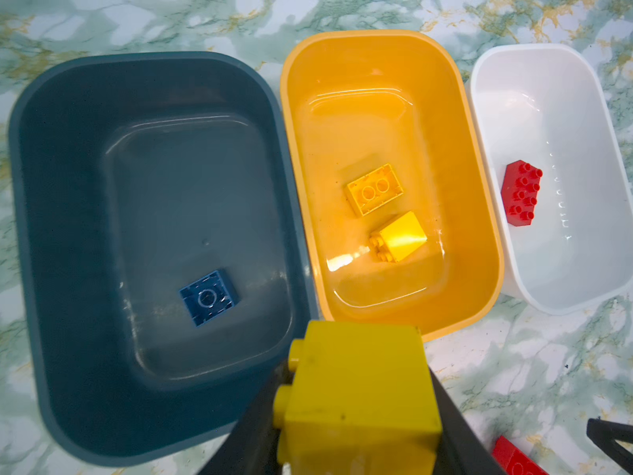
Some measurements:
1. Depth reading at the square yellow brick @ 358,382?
about 0.076 m
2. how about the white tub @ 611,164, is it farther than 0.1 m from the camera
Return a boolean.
true
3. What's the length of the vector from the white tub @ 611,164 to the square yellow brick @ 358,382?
about 0.353 m
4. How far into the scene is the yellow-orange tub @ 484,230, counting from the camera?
about 0.222 m
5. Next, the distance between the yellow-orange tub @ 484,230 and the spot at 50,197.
about 0.328 m
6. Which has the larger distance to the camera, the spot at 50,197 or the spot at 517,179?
the spot at 517,179
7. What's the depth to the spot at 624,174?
about 0.230 m
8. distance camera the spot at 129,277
about 0.245 m
